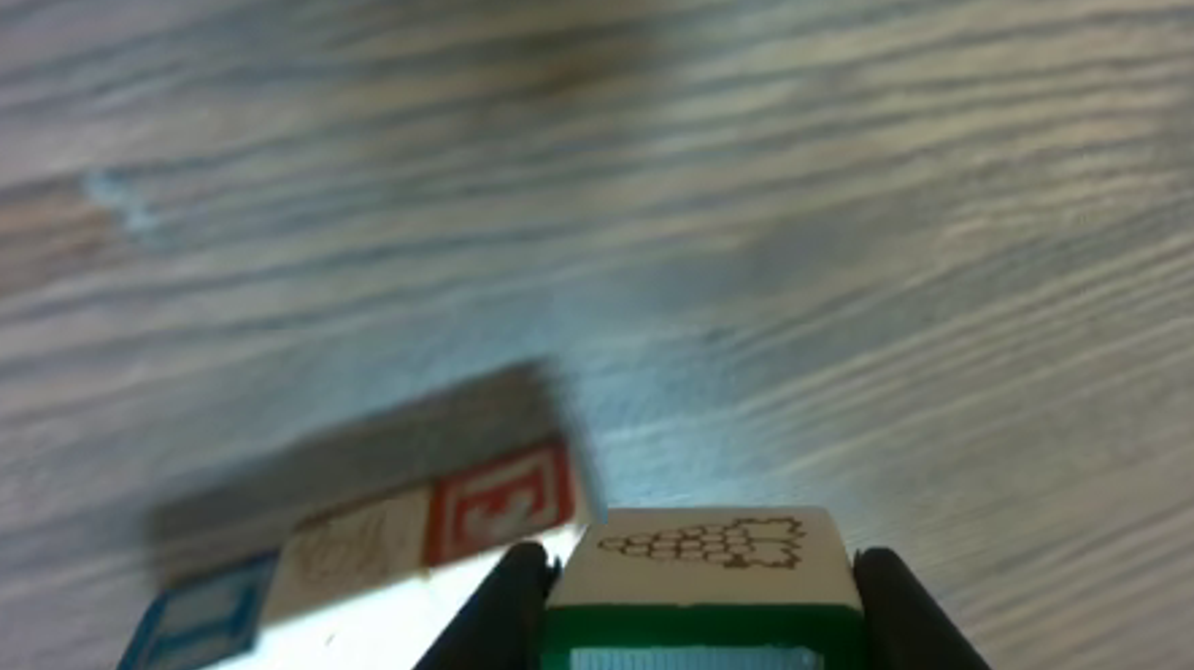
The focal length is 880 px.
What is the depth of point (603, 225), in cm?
17.2
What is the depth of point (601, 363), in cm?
18.3
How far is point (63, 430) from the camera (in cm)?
16.2
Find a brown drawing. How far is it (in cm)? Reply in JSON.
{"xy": [746, 544], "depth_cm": 9.4}
